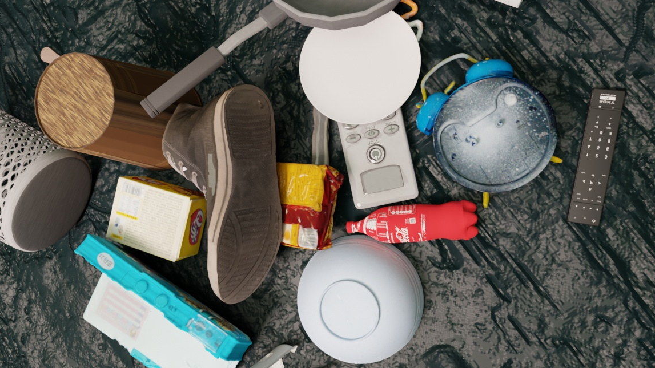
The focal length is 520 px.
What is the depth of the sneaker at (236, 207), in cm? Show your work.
Edge pixels: (183, 104), (246, 299)
Actual span across the line of sight ≈ 23.3 cm
Apparent span = √((246 - 183)² + (299 - 104)²) = 205 px
Distance = focal length · actual span / apparent span = 520 · 23.3 / 205 = 59.1 cm
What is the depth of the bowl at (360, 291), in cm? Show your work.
Edge pixels: (360, 235), (360, 364)
Actual span across the line of sight ≈ 14.5 cm
Apparent span = 364 - 235 = 129 px
Distance = focal length · actual span / apparent span = 520 · 14.5 / 129 = 58.4 cm
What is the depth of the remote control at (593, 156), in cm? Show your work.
Edge pixels: (608, 89), (582, 223)
Actual span across the line of sight ≈ 14.1 cm
Apparent span = √((608 - 582)² + (223 - 89)²) = 136 px
Distance = focal length · actual span / apparent span = 520 · 14.1 / 136 = 53.9 cm
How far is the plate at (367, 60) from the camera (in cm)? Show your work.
Edge pixels: (299, 65), (420, 65)
Actual span across the line of sight ≈ 13.7 cm
Apparent span = 420 - 299 = 121 px
Distance = focal length · actual span / apparent span = 520 · 13.7 / 121 = 58.9 cm
